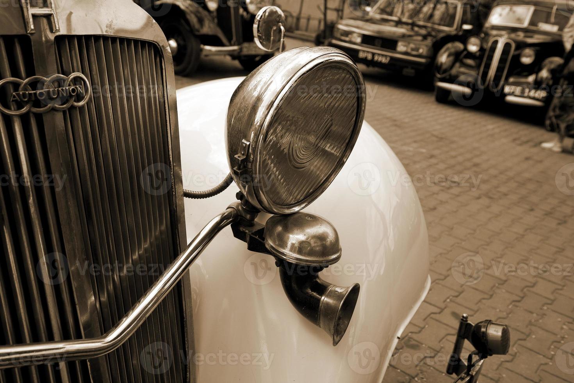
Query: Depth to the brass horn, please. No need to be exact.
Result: 99 cm.
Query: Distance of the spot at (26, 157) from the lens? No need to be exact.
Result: 81 cm.
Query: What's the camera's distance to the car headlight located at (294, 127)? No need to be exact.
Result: 94 cm.
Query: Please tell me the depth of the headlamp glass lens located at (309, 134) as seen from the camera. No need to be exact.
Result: 97 cm.
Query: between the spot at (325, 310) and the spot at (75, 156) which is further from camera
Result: The spot at (325, 310).
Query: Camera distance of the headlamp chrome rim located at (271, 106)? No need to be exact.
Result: 88 cm.
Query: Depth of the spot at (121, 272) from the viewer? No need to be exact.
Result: 95 cm.
